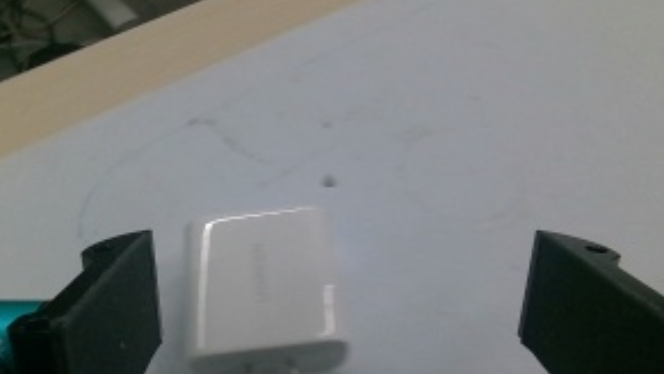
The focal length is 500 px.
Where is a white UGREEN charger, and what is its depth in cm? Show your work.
Pixel: (268, 331)
Opposite edges: (193, 320), (338, 304)
Apparent size = sqrt((338 - 193)^2 + (320 - 304)^2) = 146 px
True size: about 4.2 cm
Depth = focal length * true size / apparent size = 500 * 4.2 / 146 = 14.4 cm
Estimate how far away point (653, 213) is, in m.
0.191
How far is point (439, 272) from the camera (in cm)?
17.9
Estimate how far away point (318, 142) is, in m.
0.214
